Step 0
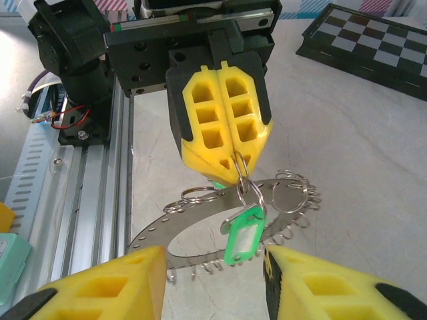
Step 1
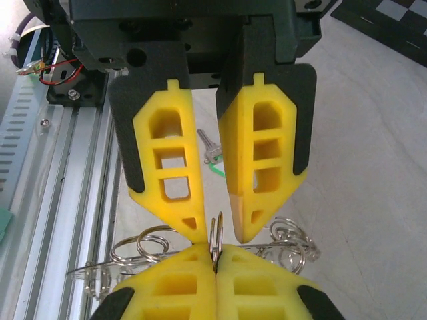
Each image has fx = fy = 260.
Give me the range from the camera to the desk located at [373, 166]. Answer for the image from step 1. approx. 33.3 centimetres
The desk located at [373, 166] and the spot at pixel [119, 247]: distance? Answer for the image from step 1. approx. 31.9 centimetres
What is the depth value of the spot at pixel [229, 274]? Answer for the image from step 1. approx. 6.9 centimetres
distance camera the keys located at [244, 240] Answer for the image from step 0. approx. 14.2 centimetres
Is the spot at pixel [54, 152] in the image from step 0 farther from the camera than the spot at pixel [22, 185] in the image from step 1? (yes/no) yes
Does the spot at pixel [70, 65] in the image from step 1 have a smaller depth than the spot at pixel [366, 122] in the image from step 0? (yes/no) yes
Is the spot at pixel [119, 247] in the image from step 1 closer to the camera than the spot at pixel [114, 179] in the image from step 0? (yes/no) yes
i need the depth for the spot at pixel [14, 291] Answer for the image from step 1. approx. 24.4 centimetres
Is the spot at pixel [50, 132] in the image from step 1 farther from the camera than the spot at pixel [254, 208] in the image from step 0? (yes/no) yes
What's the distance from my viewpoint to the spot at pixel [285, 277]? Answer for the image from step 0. approx. 6.8 centimetres
